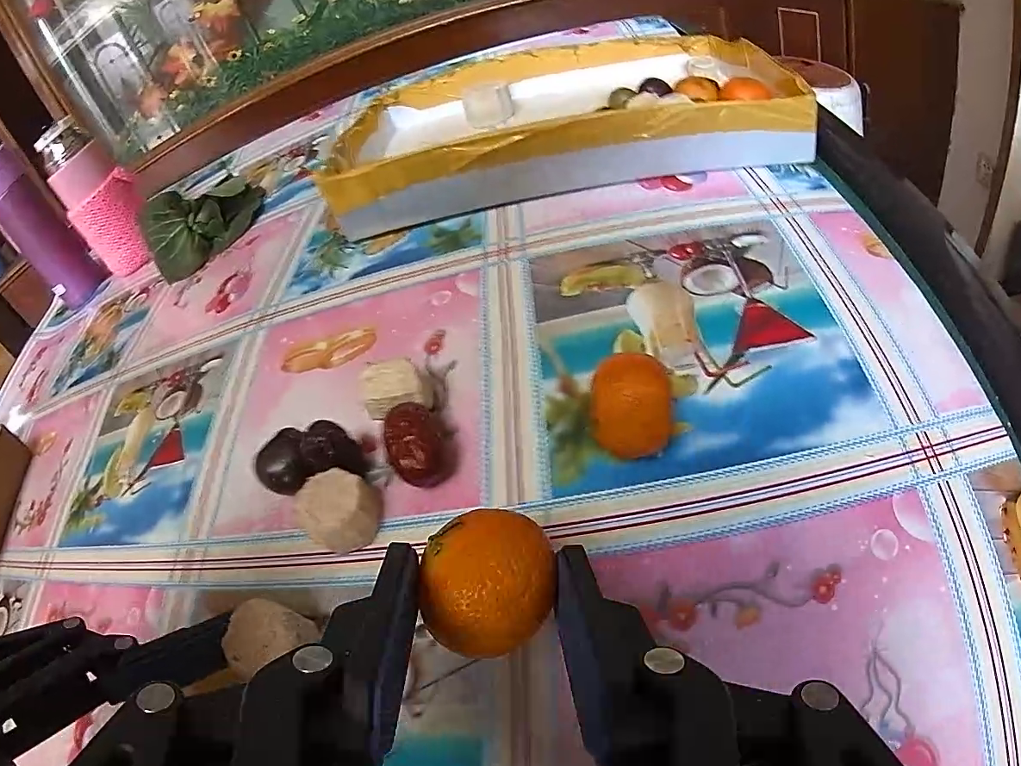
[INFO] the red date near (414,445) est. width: 2.2 centimetres
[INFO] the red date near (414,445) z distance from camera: 17.5 centimetres
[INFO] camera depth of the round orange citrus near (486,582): 10.7 centimetres
